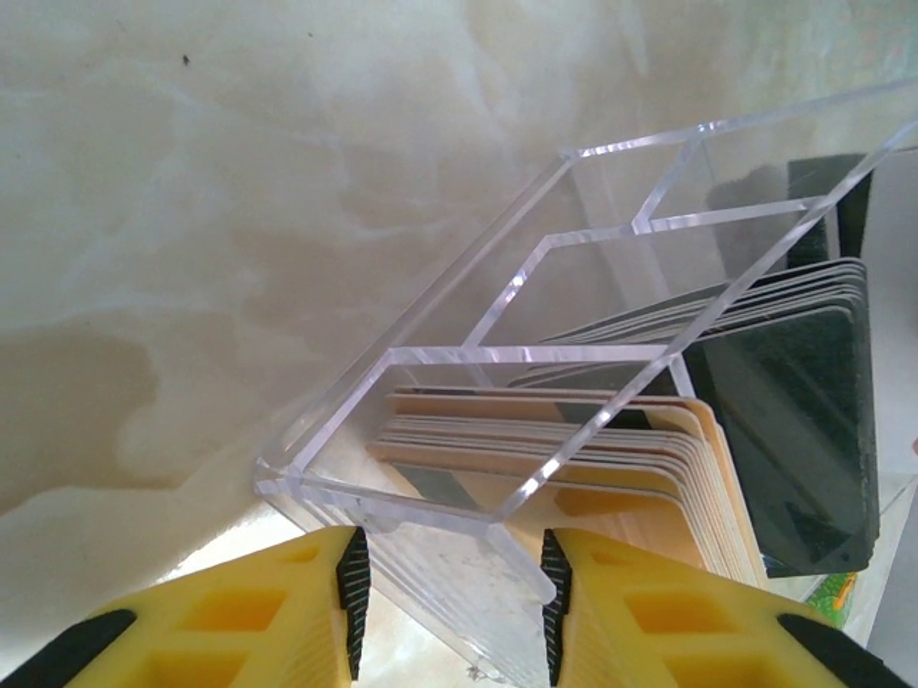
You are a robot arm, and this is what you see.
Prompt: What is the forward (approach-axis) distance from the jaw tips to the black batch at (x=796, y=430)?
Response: 8 mm.

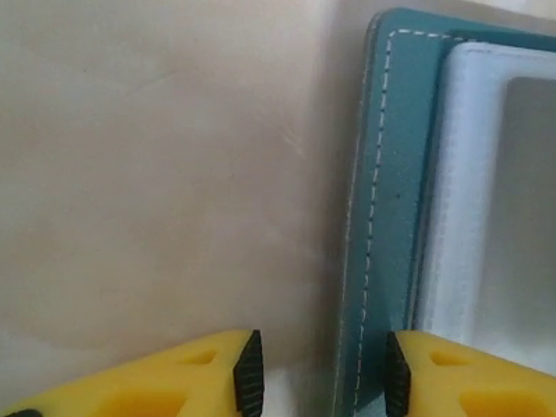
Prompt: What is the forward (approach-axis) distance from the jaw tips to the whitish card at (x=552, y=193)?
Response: 23 mm.

